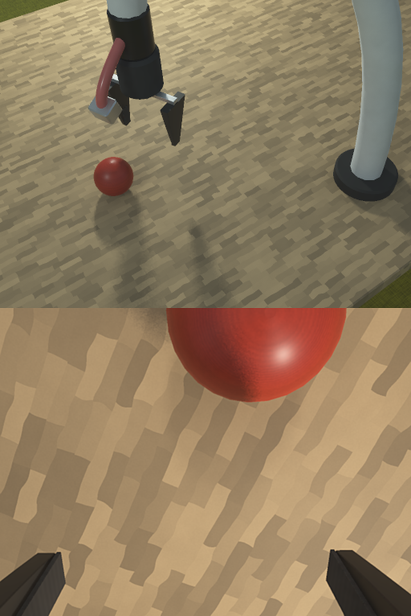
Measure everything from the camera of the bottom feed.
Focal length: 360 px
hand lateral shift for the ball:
1.6 cm right
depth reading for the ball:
9.5 cm
